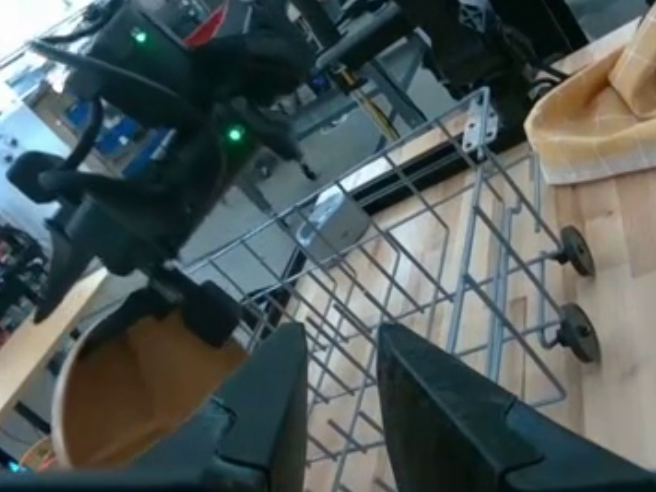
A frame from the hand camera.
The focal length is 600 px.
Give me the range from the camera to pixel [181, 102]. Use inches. about 14.6 in
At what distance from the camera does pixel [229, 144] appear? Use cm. about 39.3 cm
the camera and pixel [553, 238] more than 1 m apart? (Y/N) N
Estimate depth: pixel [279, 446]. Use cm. about 6.3 cm
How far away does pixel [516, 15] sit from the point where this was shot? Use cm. about 113.6 cm
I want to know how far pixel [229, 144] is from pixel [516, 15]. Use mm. about 926 mm
